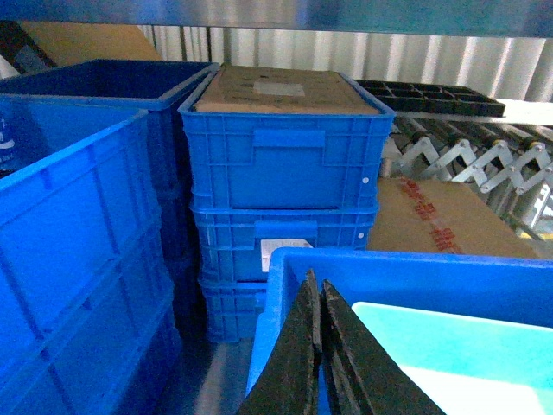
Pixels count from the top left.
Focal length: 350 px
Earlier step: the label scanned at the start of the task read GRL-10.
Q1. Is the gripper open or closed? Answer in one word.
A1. Closed

Q2. i need the depth for the point at (x=255, y=303)
(Unit: cm)
A2. 67.6

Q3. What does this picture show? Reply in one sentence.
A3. It shows a robot gripper's view of a storage area with blue plastic containers and some brown cardboard.

Q4. Estimate the camera's range to the point at (x=28, y=241). (Unit: cm)
A4. 30.5

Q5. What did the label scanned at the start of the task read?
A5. The label read GRL-10.

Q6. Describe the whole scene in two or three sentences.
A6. Several blue plastic containers fill the view, with some stacked in the middle and a large one along the left side. Dark, pointed gripper parts reach up from the bottom edge in front of a container with a pale interior. Brown cardboard and a row of metallic parts can be seen at the right, towards the back.

Q7. What depth would a depth sensor at the camera report for the big royal-blue plastic crate @ (x=285, y=285) (cm)?
A7. 40.2

Q8. Tell me the distance between the camera and the point at (x=257, y=274). (Unit: cm)
A8. 64.3

